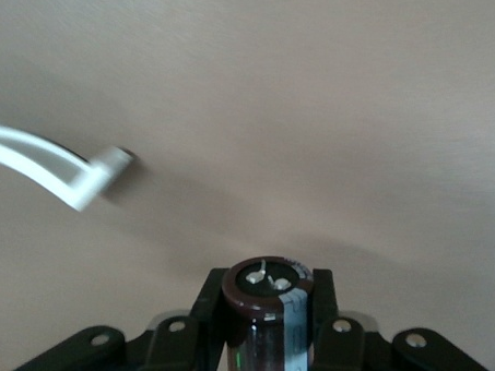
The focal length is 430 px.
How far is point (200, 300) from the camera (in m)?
0.137
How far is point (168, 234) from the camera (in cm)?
21.1
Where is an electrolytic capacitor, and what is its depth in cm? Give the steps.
Location: (267, 319)
Edges: (227, 331), (307, 331)
Apparent size = 307 − 227 = 80 px
Physical size ≈ 2.5 cm
Depth = focal length × physical size ÷ apparent size = 430 × 2.5 ÷ 80 = 13.4 cm
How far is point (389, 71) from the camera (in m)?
0.203
